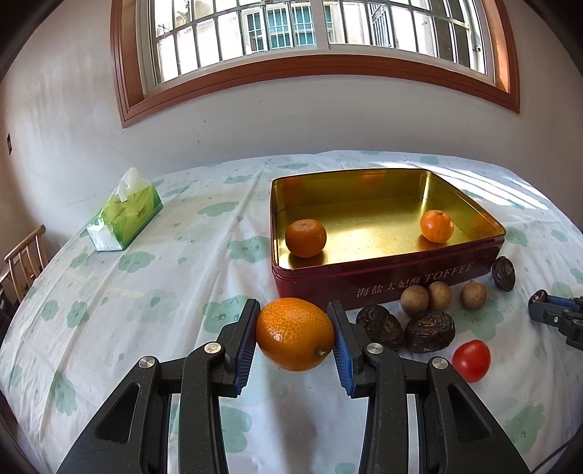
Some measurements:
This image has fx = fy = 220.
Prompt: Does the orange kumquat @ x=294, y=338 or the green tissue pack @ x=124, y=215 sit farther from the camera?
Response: green tissue pack

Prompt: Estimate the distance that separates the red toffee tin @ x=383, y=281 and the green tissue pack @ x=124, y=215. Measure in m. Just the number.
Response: 0.370

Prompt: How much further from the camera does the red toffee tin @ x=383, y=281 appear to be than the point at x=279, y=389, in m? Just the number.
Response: 0.031

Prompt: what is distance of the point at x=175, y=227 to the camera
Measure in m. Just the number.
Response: 0.313

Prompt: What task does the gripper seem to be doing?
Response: moving orange fruit into a tin

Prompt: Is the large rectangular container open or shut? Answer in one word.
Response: open

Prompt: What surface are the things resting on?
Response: a table with a white and green patterned cloth

